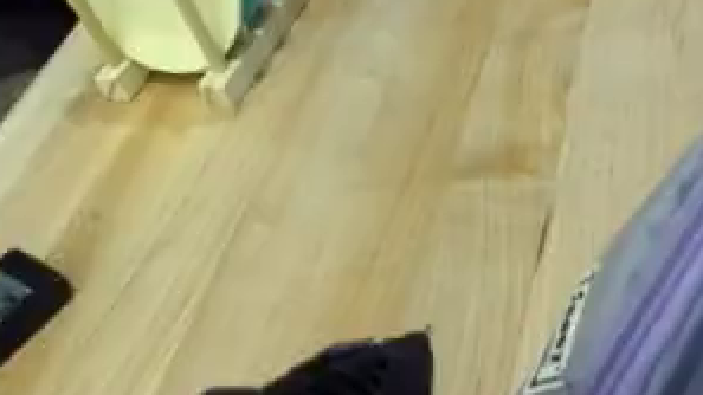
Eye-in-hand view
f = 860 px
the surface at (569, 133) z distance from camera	37.1 cm
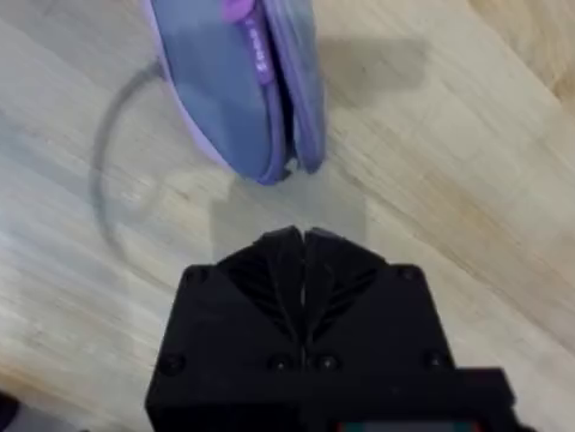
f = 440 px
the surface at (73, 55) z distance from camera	25.7 cm
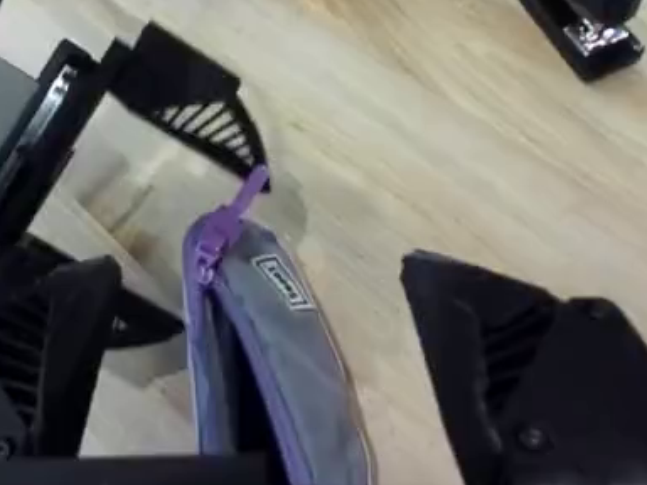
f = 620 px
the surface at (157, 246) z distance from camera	41.2 cm
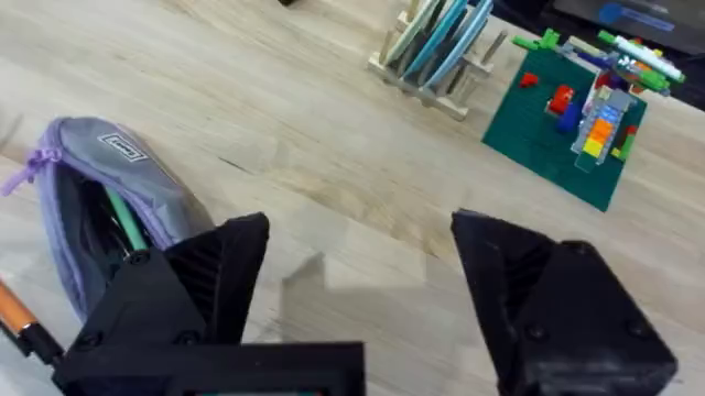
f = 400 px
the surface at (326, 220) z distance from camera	42.0 cm
